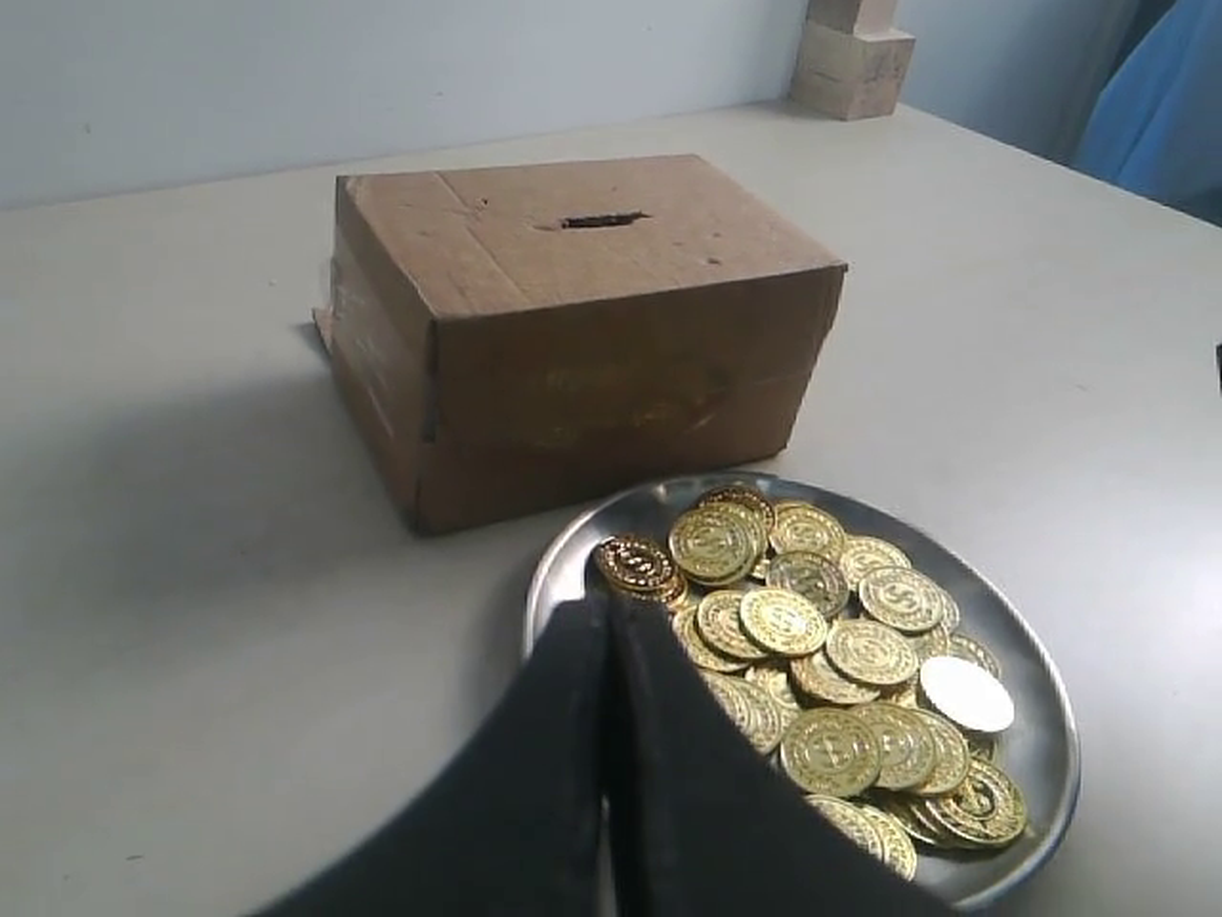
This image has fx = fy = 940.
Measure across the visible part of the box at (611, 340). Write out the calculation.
Physical size ≈ 23.5 cm
Edges: (333, 358), (829, 327)
Size in pixels = sqrt((829 - 333)^2 + (358 - 327)^2) = 497 px
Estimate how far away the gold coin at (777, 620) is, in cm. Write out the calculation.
Physical size ≈ 3.3 cm
Edges: (741, 608), (823, 635)
Size in pixels = sqrt((823 - 741)^2 + (635 - 608)^2) = 86 px
Depth = focal length * physical size / size in pixels = 940 * 3.3 / 86 = 36.1 cm
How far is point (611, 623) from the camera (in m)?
0.106
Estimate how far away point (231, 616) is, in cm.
34.8
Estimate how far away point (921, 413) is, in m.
0.525
